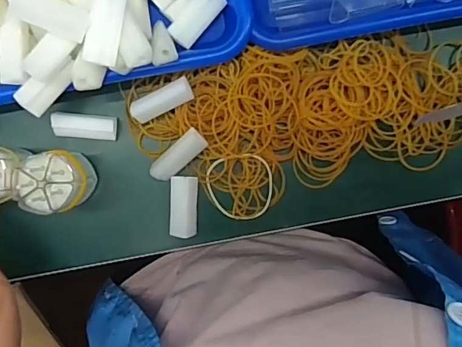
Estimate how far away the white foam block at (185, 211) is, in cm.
34.8
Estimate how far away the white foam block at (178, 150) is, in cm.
34.1
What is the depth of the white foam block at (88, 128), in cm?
34.6
